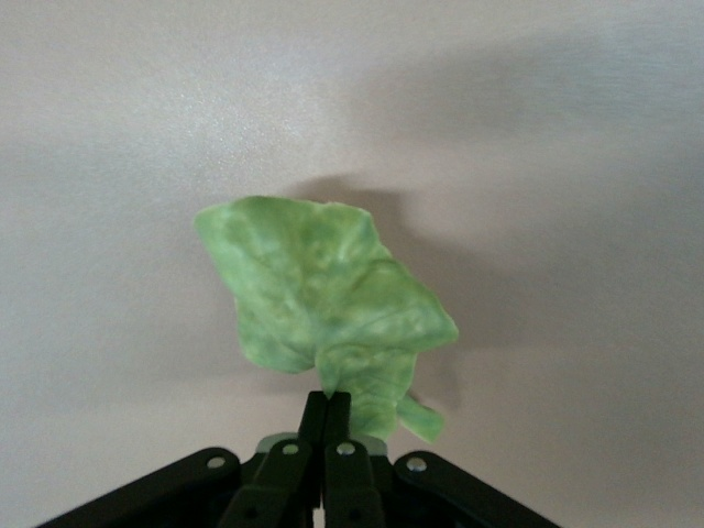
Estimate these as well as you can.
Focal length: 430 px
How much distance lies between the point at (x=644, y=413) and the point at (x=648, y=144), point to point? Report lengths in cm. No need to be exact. About 13 cm.
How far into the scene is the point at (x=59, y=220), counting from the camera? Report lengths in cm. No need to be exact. The depth is 20 cm.
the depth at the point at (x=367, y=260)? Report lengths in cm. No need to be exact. 16 cm or so.
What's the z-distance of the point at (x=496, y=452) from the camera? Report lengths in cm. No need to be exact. Depth: 23 cm.
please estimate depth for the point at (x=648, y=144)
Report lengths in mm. Depth: 172 mm.
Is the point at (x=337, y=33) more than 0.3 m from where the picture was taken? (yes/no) No.
